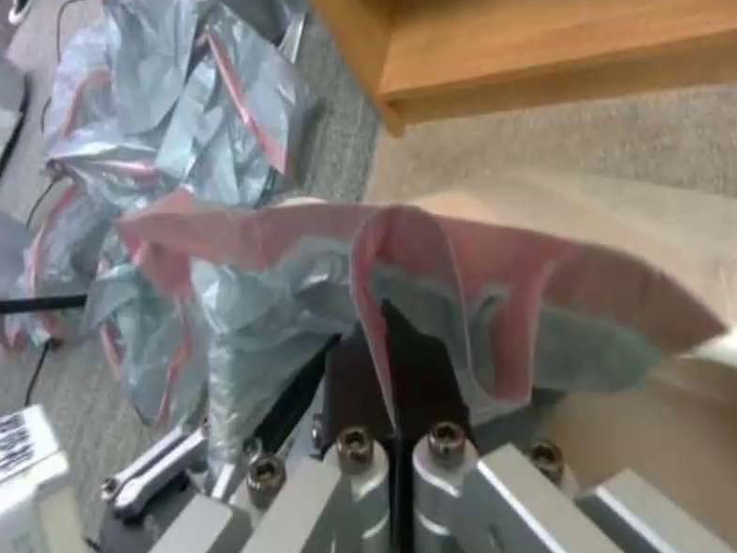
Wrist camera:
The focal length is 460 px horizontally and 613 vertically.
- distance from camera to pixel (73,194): 79.0 cm
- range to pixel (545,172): 49.8 cm
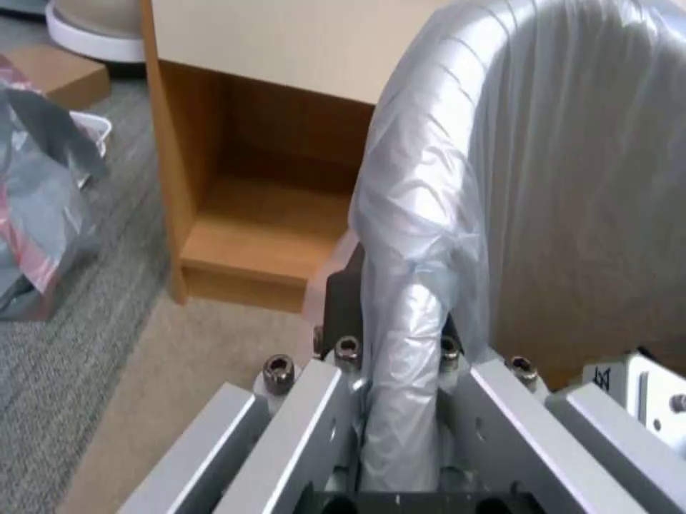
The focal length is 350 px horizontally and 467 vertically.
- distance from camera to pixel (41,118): 52.7 cm
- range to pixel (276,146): 73.3 cm
